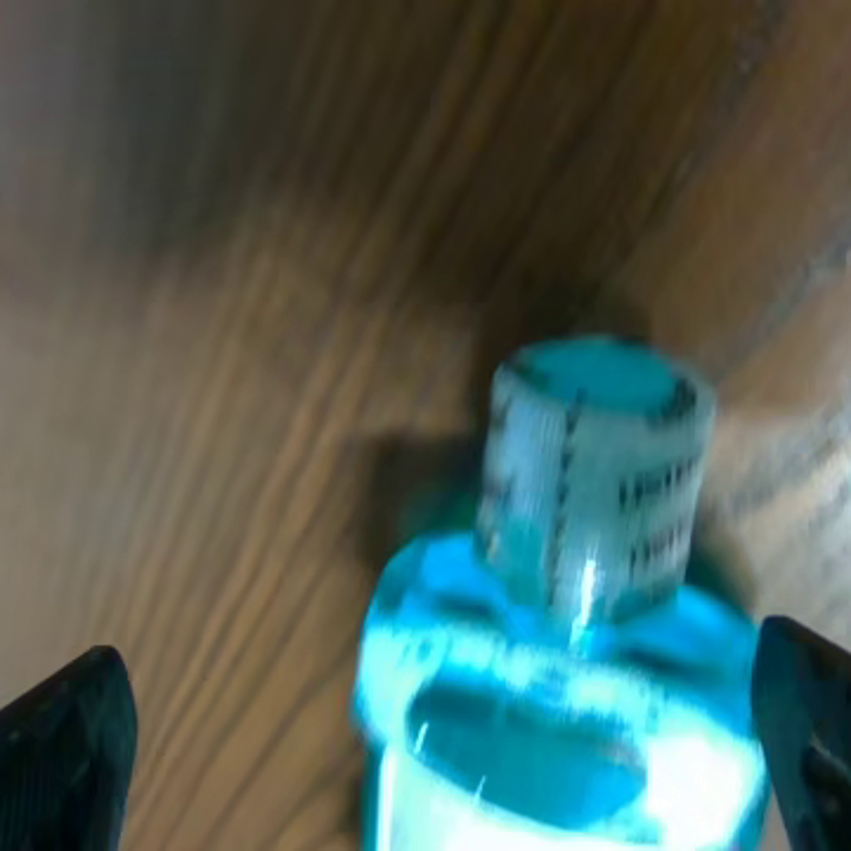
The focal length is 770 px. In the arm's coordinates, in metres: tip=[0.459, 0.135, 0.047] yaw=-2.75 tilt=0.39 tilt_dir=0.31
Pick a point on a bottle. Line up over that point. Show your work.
Bottle: pixel (554, 698)
Where the gripper would land: (483, 597)
Gap right in the picture ≈ 0.012 m
Gap up in the picture ≈ -0.013 m
Picture right, in the arm's axes = (cos(yaw), sin(yaw)) = (cos(-2.75), sin(-2.75)) = (-0.924, -0.382)
Picture up, in the arm's axes = (-sin(yaw), cos(yaw)) = (0.382, -0.924)
Move = gap right × picture right + gap up × picture up = 0.012 × (-0.924, -0.382) + (-0.013) × (0.382, -0.924) = (-0.016, 0.007) m
Target = tip + move = (0.459, 0.135) + (-0.016, 0.007) = (0.443, 0.142) m
Length of the move = √((-0.016)² + 0.007²) = 0.017 m
Lined up to begin with (within 0.02 m)? 0.017 < 0.02, so yes
